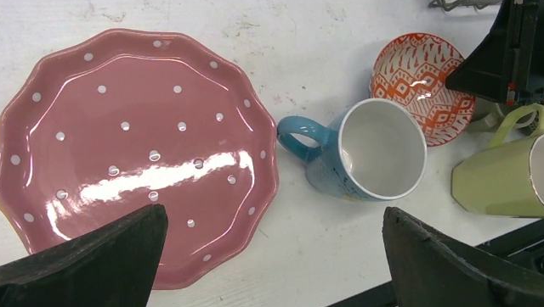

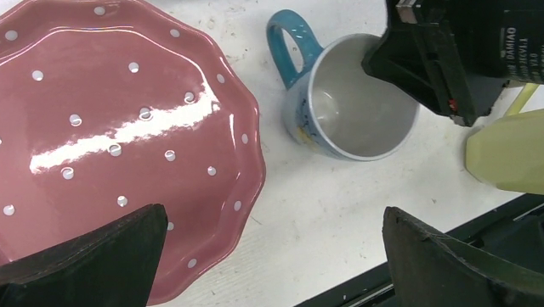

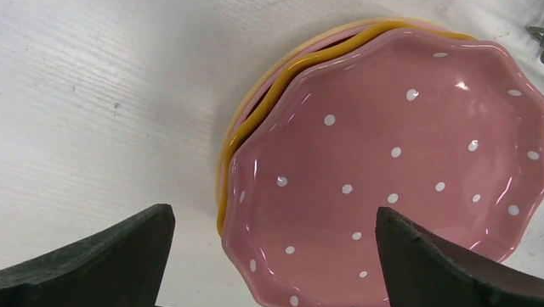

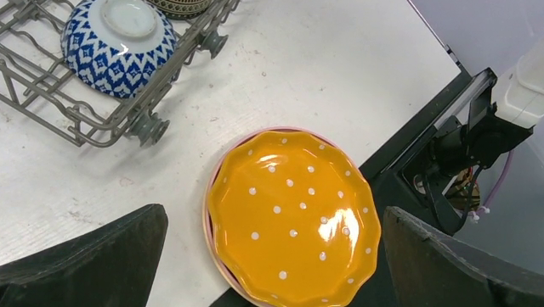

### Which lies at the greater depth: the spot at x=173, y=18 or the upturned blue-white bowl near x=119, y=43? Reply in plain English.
Between the spot at x=173, y=18 and the upturned blue-white bowl near x=119, y=43, the greater distance from the camera belongs to the spot at x=173, y=18.

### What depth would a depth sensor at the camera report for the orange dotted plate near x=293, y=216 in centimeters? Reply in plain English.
The picture puts the orange dotted plate near x=293, y=216 at a depth of 39.1 cm.

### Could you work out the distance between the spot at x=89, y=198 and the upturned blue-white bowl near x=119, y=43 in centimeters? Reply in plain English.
In the real scene, the spot at x=89, y=198 and the upturned blue-white bowl near x=119, y=43 are separated by 14.8 cm, point to point.

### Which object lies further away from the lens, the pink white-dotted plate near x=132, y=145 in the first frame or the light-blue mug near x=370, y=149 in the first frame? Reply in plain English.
Checking the pink white-dotted plate near x=132, y=145 in the first frame against the light-blue mug near x=370, y=149 in the first frame, the farther from the camera turns out to be the light-blue mug.

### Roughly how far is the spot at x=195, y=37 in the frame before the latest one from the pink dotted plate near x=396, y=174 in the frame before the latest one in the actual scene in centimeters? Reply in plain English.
The distance of the spot at x=195, y=37 in the frame before the latest one from the pink dotted plate near x=396, y=174 in the frame before the latest one is about 13.9 cm.

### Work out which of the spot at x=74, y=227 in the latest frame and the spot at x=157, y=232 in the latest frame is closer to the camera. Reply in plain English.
Depth-wise, of the spot at x=74, y=227 in the latest frame and the spot at x=157, y=232 in the latest frame, the nearer is the spot at x=157, y=232 in the latest frame.

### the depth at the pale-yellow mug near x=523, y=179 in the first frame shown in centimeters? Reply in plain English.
The camera sees the pale-yellow mug near x=523, y=179 in the first frame shown at a depth of 32.7 cm.

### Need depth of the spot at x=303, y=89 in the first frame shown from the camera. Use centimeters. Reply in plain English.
The camera sees the spot at x=303, y=89 in the first frame shown at a depth of 39.3 cm.

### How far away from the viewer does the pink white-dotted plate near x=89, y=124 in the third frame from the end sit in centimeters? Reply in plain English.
Relative to the camera, the pink white-dotted plate near x=89, y=124 in the third frame from the end sits at a depth of 23.9 cm.

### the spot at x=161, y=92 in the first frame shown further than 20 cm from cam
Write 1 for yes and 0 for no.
1

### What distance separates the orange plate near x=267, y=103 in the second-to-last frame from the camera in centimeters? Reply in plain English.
By my estimate, the orange plate near x=267, y=103 in the second-to-last frame is 18.0 cm from the camera.

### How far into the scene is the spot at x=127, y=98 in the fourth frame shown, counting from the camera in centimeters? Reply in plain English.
From where the picture was taken, the spot at x=127, y=98 in the fourth frame shown is about 38.8 cm away.

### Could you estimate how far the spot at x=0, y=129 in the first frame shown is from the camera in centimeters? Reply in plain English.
Relative to the camera, the spot at x=0, y=129 in the first frame shown sits at a depth of 25.4 cm.

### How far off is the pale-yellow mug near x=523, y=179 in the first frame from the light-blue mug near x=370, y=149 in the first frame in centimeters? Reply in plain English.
The segment joining the light-blue mug near x=370, y=149 in the first frame and the pale-yellow mug near x=523, y=179 in the first frame has a length of 14.3 cm.

